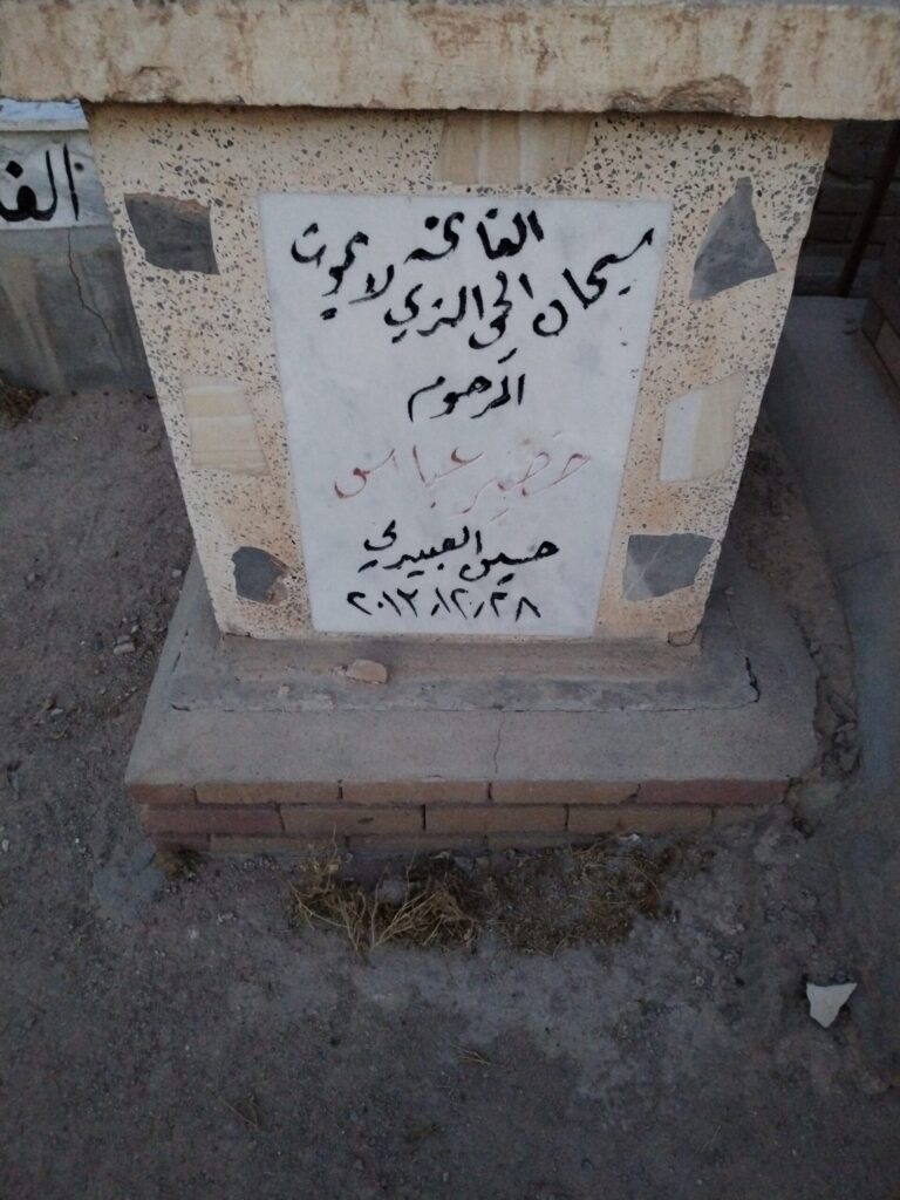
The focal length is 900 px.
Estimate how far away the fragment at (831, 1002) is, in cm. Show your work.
Edges: (805, 986), (856, 986)
True size: about 7.9 cm
Size in the image = 856 - 805 = 51 px
Depth = focal length * true size / size in the image = 900 * 7.9 / 51 = 139.4 cm
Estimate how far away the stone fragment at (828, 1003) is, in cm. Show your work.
Edges: (805, 988), (856, 988)
True size: about 7.8 cm
Size in the image = 856 - 805 = 51 px
Depth = focal length * true size / size in the image = 900 * 7.8 / 51 = 137.6 cm
